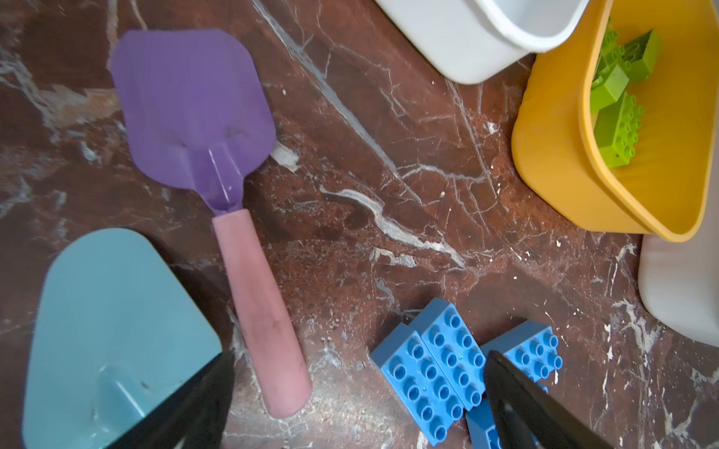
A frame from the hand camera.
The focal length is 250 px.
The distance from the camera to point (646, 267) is 27.1 cm.
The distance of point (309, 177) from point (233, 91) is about 5.9 cm.
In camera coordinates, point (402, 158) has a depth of 18.8 cm.
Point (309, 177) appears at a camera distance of 16.4 cm.
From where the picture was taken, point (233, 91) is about 13.3 cm away.
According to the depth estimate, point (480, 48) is 16.4 cm from the camera.
